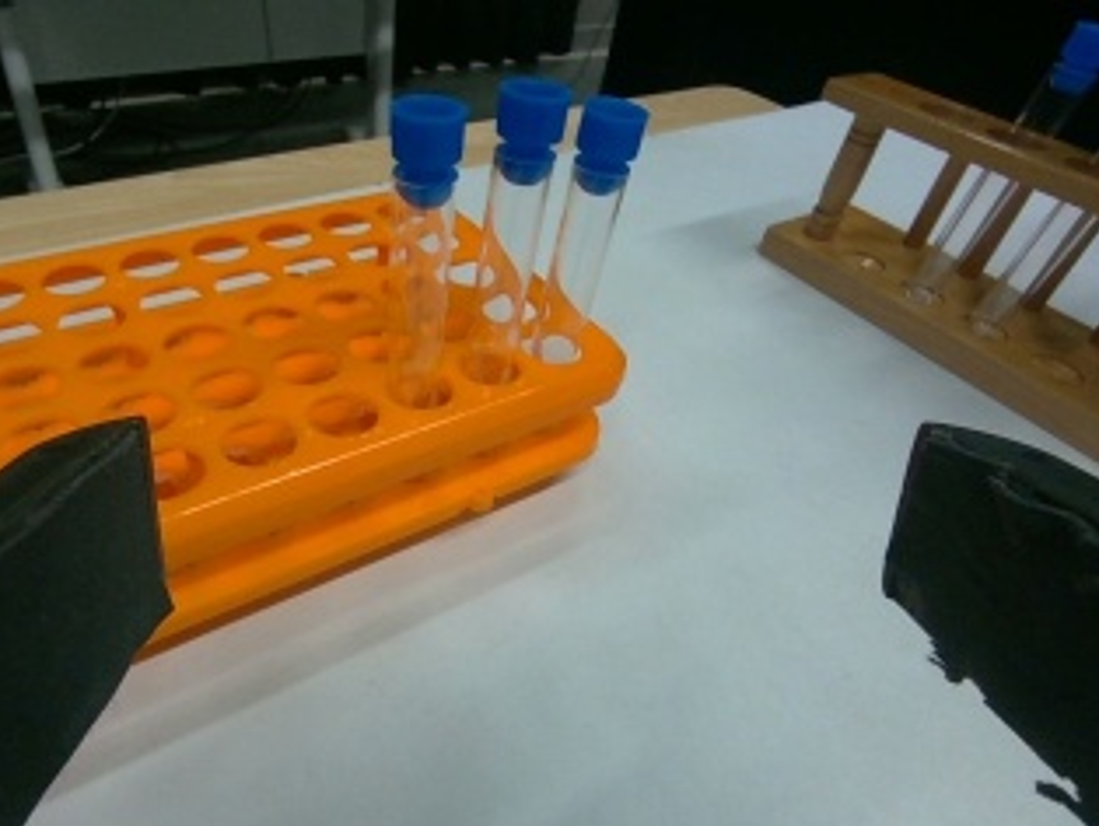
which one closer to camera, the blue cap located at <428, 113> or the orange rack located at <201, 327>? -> the blue cap
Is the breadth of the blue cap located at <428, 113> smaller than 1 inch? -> yes
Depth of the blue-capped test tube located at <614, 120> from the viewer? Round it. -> 7 inches
